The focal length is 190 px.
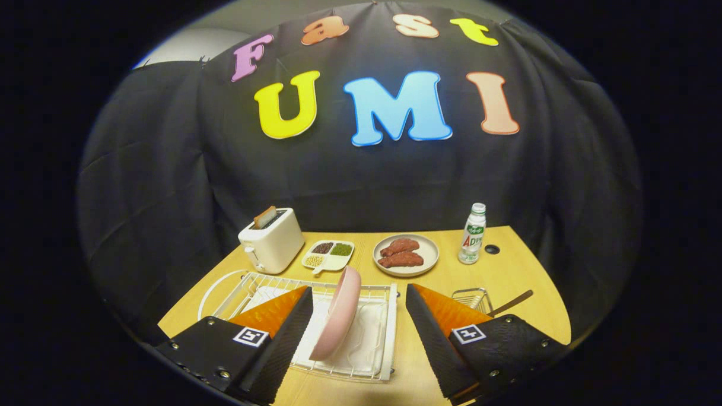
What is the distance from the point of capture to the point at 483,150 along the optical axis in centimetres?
60.1

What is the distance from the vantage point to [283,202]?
0.806 m

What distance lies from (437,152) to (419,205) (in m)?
0.239

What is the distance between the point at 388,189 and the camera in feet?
2.359

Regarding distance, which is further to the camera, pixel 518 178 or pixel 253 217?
pixel 253 217

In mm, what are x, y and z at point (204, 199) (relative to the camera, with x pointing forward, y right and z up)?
(814, -854, 38)

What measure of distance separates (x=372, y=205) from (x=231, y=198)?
2.362 ft

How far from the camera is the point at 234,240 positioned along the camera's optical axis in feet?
3.100

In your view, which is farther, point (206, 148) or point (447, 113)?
point (206, 148)

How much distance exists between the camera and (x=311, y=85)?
2.035ft

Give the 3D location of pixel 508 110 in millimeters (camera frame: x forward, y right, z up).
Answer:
(509, 573, 427)

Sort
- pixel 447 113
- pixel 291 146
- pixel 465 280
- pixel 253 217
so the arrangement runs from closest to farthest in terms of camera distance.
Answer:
pixel 465 280 → pixel 447 113 → pixel 291 146 → pixel 253 217

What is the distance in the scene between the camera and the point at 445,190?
2.239 ft

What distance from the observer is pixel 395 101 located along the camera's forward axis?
60.3 centimetres

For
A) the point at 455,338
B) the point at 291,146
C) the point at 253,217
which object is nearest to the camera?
the point at 455,338

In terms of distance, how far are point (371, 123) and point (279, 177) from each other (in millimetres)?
447

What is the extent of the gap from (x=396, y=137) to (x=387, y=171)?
14.8 centimetres

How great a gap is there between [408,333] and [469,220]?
34.7 cm

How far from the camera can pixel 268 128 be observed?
0.699m

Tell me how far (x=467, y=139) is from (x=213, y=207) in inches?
50.90

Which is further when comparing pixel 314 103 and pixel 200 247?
pixel 200 247

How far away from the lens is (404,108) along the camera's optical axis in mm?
607

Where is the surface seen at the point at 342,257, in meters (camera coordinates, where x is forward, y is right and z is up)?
(0.593, -0.061, -0.199)
